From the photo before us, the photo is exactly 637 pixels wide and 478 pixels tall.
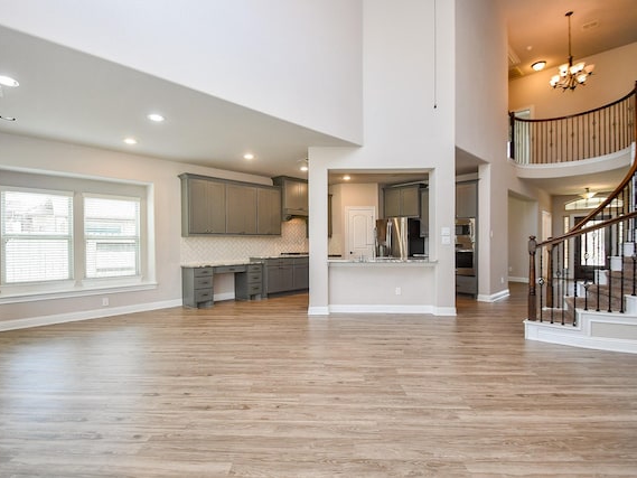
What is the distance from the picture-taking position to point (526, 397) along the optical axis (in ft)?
8.30

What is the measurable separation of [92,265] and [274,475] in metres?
5.23

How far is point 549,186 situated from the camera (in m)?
8.82

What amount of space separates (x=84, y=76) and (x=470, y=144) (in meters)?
5.57

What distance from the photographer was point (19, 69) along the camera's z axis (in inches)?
114

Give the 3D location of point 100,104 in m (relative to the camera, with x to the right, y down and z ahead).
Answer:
(-2.36, -1.45, 3.66)

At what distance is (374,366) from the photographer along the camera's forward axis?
3.16 m

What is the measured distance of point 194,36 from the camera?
3.34m

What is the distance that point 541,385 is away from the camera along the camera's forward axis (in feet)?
9.03

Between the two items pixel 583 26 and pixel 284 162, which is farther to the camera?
pixel 583 26

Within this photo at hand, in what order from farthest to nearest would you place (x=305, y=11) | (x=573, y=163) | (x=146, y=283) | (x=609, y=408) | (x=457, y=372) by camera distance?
(x=573, y=163) > (x=146, y=283) > (x=305, y=11) > (x=457, y=372) > (x=609, y=408)

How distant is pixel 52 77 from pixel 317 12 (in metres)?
3.24

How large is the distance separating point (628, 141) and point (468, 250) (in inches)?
171

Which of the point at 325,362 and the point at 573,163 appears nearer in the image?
the point at 325,362

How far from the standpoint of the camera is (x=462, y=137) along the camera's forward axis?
223 inches

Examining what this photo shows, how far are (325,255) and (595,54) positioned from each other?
29.7 feet

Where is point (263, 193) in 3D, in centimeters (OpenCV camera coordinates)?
(-120, -100, 740)

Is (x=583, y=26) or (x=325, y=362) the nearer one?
(x=325, y=362)

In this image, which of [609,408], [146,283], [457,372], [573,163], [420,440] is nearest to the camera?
[420,440]

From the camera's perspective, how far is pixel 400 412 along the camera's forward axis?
2.31 m

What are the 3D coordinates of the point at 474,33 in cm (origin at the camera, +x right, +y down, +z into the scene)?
(279, -370, 615)

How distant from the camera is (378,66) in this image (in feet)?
17.6

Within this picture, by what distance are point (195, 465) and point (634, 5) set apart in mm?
10427
